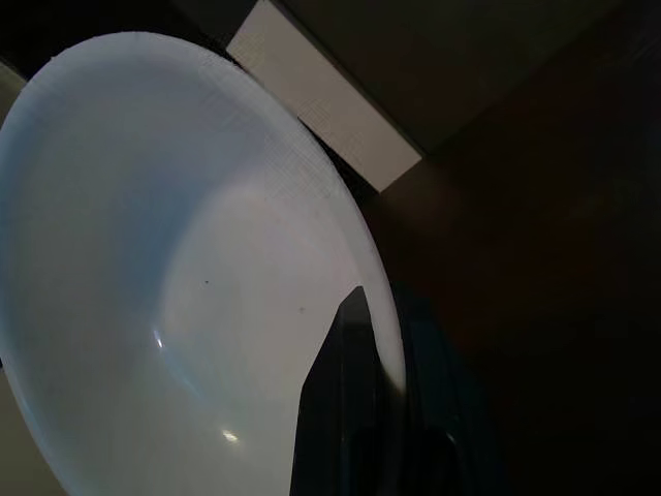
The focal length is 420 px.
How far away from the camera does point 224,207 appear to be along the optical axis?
13.1cm

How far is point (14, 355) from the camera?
138 millimetres

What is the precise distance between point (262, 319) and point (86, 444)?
7.5cm

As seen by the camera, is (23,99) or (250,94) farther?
(23,99)

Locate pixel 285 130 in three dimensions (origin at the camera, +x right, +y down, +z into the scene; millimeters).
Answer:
(-8, -20, 74)

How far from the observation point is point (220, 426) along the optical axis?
0.471ft

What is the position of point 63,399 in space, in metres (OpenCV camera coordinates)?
(-0.091, 0.053, 0.142)

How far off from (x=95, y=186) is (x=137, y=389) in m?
0.073

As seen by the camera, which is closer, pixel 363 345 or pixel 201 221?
pixel 363 345

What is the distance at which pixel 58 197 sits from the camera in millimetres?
131

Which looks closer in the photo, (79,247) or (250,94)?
(250,94)

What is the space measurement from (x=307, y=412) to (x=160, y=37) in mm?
79

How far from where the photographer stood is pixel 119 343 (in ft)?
0.499

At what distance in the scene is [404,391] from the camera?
0.232 ft

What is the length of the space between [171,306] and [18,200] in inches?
2.27

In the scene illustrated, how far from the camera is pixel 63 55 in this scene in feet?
0.334

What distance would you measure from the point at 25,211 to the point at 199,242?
0.173 feet

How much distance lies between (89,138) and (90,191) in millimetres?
20

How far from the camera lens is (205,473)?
137 mm

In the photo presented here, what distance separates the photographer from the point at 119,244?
14.6cm

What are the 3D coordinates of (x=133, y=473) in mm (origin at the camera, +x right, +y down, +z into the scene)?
(-65, 76, 138)
